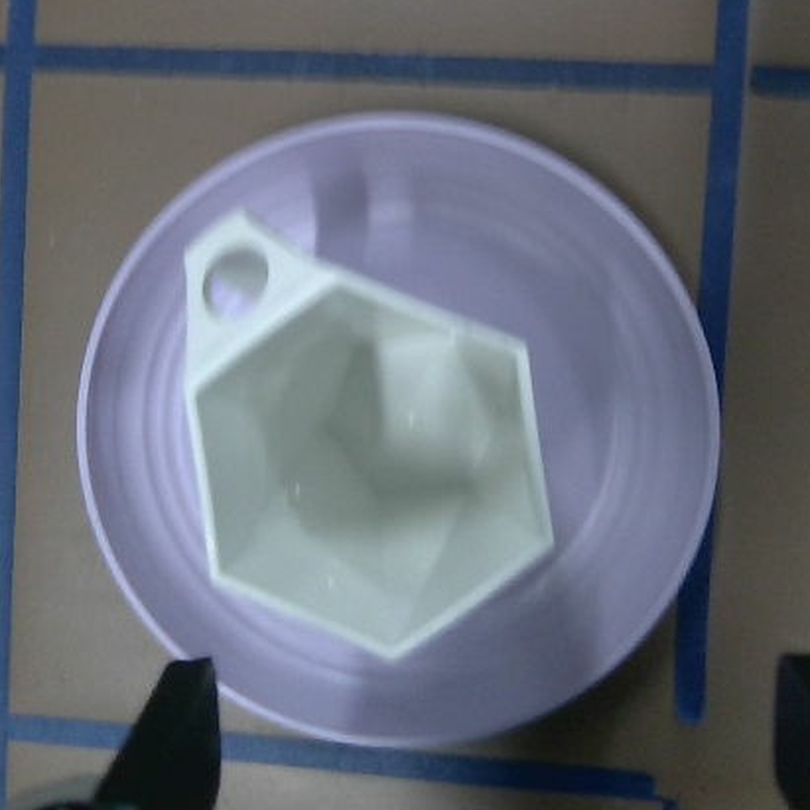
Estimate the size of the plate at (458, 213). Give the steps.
True size ≈ 20.0 cm
Edges: (77, 428), (718, 428)
Size in pixels = 718 − 77 = 641 px
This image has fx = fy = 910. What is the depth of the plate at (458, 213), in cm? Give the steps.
Distance from the camera = focal length × true size / size in pixels = 910 × 20.0 / 641 = 28.4 cm
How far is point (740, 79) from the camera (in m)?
0.294
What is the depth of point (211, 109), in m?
0.310
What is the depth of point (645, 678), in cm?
30.5
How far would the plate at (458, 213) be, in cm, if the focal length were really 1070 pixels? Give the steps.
Distance from the camera = focal length × true size / size in pixels = 1070 × 20.0 / 641 = 33.4 cm
